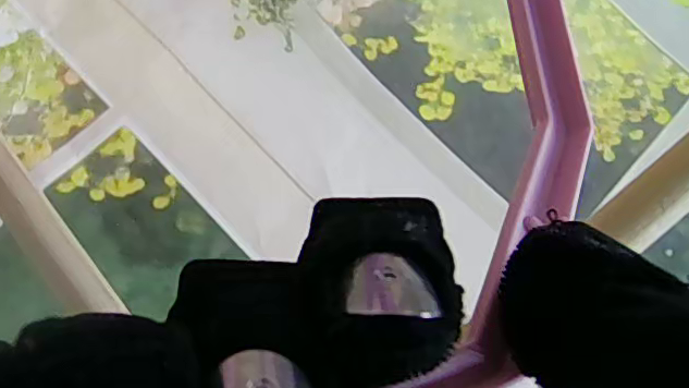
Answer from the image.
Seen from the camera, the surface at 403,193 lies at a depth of 335 millimeters.
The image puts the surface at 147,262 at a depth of 285 millimeters.
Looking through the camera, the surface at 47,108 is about 298 millimeters away.
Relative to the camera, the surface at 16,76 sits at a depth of 300 millimeters.
